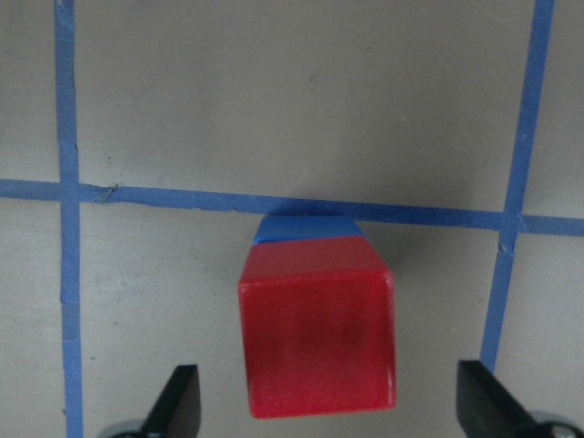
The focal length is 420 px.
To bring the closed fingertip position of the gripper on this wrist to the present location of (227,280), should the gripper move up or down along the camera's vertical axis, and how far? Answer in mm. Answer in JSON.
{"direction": "up", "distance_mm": 24}

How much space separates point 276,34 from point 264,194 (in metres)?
0.081

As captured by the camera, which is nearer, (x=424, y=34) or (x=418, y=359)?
(x=424, y=34)

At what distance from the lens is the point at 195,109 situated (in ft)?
0.712

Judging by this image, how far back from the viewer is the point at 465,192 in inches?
8.91

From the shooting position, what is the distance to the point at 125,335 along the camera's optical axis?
0.783 feet

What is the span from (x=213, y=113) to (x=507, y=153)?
15.5cm

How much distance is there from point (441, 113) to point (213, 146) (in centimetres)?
11.9

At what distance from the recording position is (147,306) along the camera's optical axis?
0.236 m

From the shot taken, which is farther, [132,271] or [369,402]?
[132,271]

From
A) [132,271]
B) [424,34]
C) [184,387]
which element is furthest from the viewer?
[132,271]

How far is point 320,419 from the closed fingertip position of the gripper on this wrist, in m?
0.110

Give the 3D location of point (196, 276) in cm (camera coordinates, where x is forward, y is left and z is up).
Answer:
(23.3, 5.3, -3.2)

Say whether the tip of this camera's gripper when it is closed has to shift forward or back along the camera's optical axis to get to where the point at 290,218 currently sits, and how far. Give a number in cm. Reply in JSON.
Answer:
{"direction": "forward", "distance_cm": 6.1}

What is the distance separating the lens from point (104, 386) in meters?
0.244

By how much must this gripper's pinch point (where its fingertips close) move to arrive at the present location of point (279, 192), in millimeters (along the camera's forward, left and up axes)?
(65, 19, 72)

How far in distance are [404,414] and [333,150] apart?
160 mm

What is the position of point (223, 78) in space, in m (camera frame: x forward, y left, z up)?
(0.214, 0.036, 0.071)

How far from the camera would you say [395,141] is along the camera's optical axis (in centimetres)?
22.1

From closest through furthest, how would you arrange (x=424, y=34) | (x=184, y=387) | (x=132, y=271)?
(x=184, y=387)
(x=424, y=34)
(x=132, y=271)

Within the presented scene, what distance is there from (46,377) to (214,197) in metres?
0.144

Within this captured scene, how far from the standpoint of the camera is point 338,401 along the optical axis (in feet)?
0.437

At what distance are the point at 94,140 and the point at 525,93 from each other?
223 millimetres

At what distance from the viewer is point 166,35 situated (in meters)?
0.210

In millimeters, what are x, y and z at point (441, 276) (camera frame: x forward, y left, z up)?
(235, -81, -32)

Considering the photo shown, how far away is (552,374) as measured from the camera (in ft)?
0.809

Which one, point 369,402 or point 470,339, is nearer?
point 369,402
